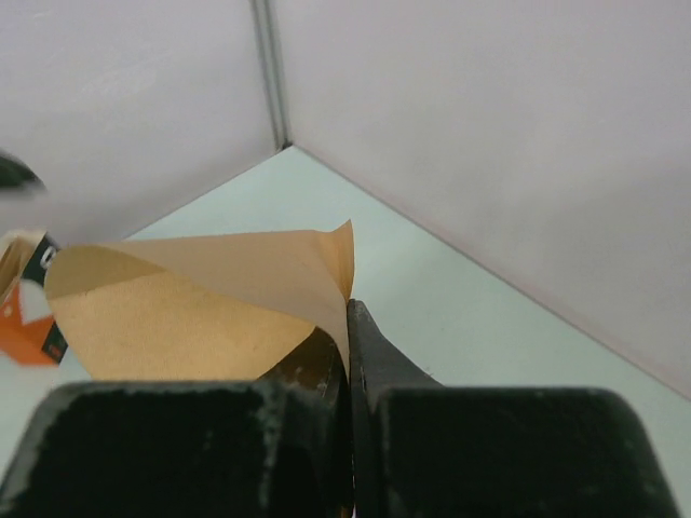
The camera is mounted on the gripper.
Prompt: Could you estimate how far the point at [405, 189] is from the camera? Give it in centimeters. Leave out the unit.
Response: 71.9

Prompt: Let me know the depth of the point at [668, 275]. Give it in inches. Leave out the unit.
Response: 18.6

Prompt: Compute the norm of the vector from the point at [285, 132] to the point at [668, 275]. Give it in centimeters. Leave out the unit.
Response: 71.4

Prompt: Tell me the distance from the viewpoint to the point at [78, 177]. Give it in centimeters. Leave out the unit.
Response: 67.5

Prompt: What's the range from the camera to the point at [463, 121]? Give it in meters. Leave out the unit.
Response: 0.554

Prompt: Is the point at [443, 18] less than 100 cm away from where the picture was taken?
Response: yes

